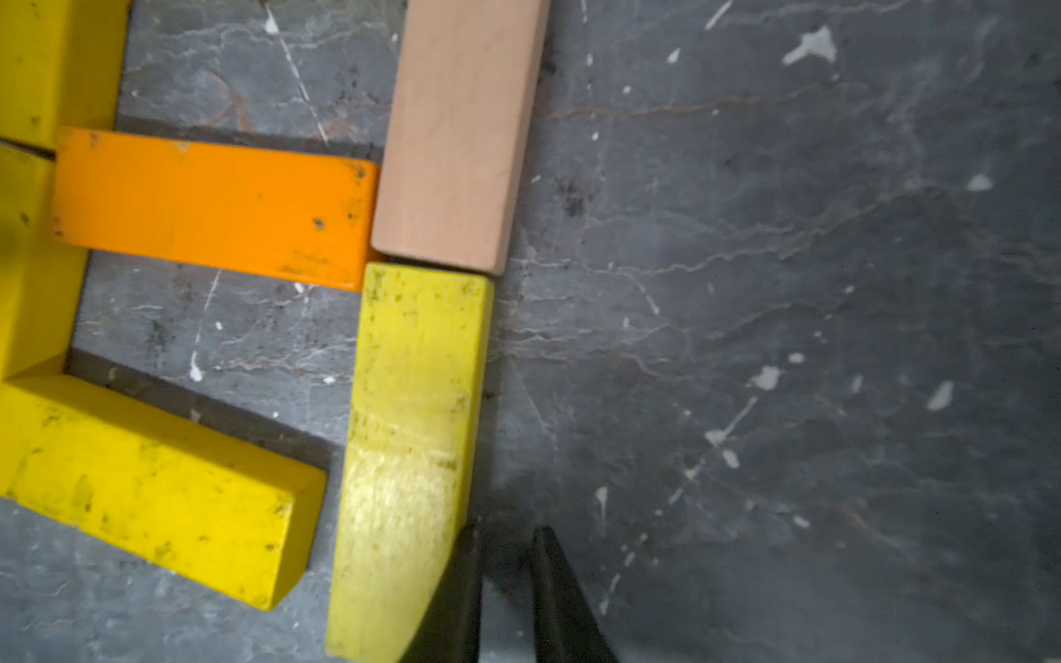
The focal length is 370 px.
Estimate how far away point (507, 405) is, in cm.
9.7
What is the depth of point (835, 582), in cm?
8.9
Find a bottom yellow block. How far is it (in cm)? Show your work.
Pixel: (425, 309)
Opposite edges: (345, 460), (470, 475)
Size in the image = sqrt((470 - 345)^2 + (475 - 460)^2) = 126 px
Actual size: about 2.9 cm
Depth = focal length * actual size / size in the image = 370 * 2.9 / 126 = 8.5 cm
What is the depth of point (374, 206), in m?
0.09
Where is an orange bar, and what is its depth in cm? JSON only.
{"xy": [267, 212], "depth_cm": 8.9}
